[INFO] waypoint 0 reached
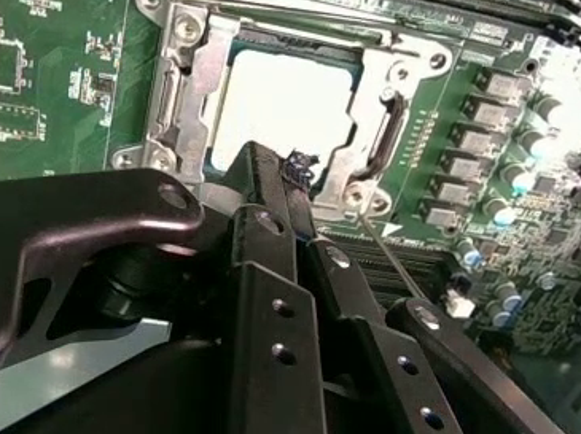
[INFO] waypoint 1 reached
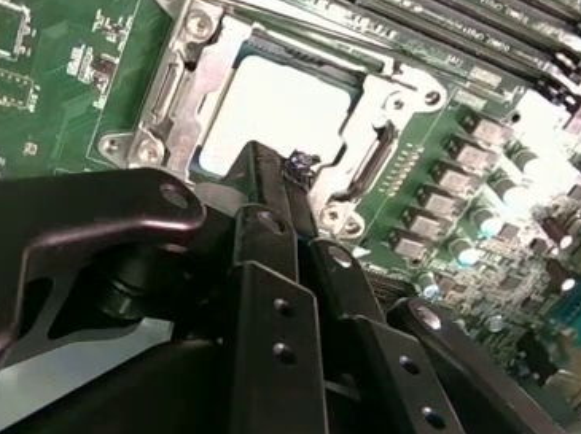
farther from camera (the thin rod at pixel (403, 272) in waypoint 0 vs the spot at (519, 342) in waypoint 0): spot at (519, 342) in waypoint 0
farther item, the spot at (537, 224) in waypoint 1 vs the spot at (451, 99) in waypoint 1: spot at (537, 224) in waypoint 1
